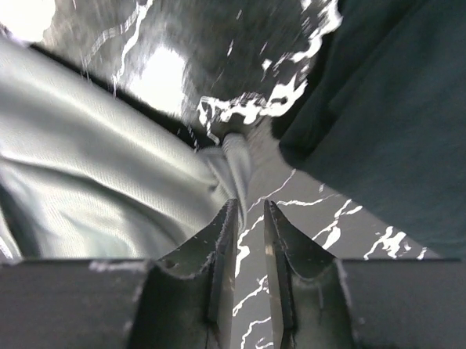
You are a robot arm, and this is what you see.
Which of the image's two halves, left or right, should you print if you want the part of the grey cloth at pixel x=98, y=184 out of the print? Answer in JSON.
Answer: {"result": "right"}
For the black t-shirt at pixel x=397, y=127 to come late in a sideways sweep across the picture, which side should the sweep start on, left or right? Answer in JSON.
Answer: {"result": "left"}
